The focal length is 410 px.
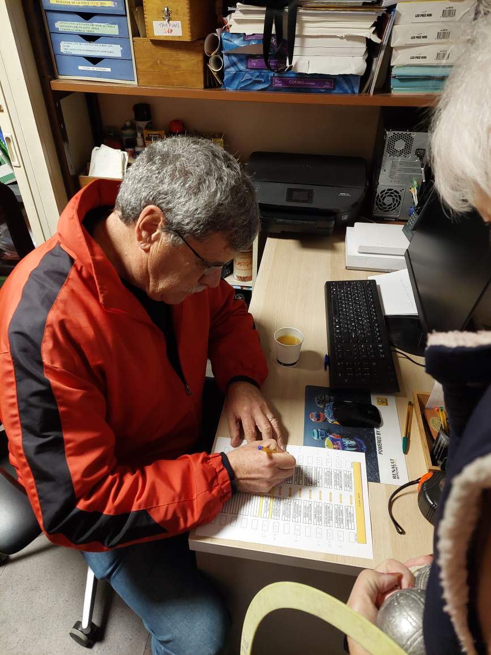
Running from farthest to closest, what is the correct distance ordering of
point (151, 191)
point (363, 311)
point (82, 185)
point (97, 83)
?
point (82, 185) > point (97, 83) > point (363, 311) > point (151, 191)

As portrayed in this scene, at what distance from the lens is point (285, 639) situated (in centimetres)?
104

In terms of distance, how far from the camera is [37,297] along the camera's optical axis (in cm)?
79

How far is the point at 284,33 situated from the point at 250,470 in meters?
1.35

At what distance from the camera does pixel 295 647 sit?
3.47 feet

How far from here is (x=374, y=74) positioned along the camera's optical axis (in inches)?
54.6

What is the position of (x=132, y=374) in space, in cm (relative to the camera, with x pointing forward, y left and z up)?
(89, 24, -10)

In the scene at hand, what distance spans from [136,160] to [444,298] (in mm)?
792

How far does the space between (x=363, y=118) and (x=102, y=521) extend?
1.80 m

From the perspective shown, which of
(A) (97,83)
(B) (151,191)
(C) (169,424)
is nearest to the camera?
(B) (151,191)

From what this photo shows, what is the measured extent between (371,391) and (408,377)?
135mm

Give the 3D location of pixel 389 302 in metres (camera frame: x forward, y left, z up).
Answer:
(1.33, -0.47, 0.08)

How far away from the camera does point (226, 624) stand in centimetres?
94

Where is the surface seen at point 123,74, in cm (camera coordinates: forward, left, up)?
(155, 46, 96)

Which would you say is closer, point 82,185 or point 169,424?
point 169,424

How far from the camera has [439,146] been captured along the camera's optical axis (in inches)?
21.1

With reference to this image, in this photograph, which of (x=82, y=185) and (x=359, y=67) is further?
(x=82, y=185)

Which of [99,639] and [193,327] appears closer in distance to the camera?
[193,327]

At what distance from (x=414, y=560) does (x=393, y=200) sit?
1383 millimetres

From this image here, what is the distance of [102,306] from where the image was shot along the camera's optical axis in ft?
2.67

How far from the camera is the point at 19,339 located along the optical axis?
0.75 metres

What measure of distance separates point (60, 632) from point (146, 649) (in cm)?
28

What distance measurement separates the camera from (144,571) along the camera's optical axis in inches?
36.9
